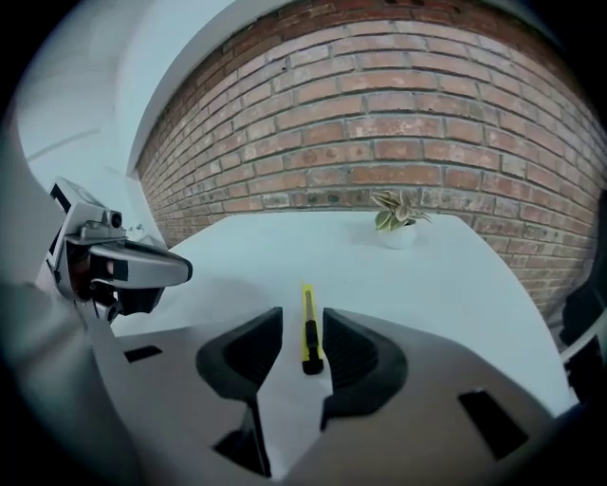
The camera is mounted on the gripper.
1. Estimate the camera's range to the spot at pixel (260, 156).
40.8 cm
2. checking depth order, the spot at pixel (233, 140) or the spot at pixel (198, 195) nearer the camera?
The spot at pixel (233, 140)
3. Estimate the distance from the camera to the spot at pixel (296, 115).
31.1 cm
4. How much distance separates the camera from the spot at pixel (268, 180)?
44.2 cm
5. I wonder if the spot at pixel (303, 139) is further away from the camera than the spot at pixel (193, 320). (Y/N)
Y
